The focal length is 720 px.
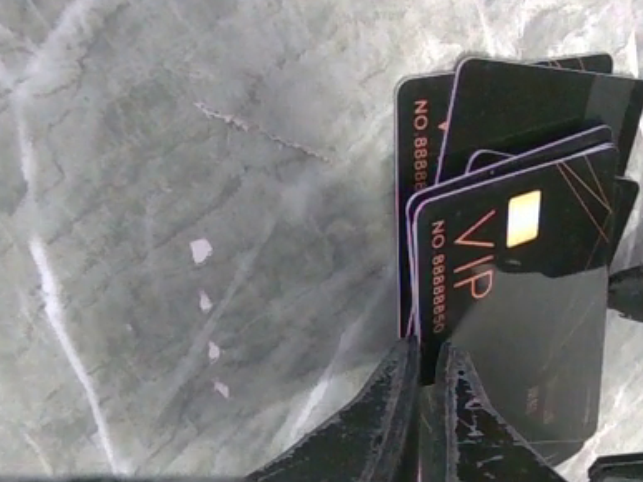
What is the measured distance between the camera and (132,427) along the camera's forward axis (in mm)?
137

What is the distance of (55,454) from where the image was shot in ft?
0.434

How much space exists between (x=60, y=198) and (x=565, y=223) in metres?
0.097

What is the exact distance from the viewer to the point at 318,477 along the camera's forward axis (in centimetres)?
7.9

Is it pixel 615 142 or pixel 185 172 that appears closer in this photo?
pixel 185 172

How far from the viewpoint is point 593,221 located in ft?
0.505

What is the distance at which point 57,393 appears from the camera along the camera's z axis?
0.128m

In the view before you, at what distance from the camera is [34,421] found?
0.421 ft

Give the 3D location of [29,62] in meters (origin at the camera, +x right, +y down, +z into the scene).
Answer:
(-0.039, -0.024, 0.107)

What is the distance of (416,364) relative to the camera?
0.127 meters

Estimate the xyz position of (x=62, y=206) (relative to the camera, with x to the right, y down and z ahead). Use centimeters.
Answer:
(-3.8, -0.5, 11.6)

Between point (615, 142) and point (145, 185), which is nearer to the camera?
point (145, 185)

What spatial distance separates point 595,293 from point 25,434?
0.393 ft

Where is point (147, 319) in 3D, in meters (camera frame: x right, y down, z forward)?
(-0.029, 0.014, 0.129)

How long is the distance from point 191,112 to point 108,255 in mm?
26

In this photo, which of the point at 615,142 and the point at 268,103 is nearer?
the point at 268,103

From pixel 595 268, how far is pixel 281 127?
3.22 inches

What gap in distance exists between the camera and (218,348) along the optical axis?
13.7 cm

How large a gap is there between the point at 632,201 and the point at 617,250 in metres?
0.015

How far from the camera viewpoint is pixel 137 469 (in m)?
0.141
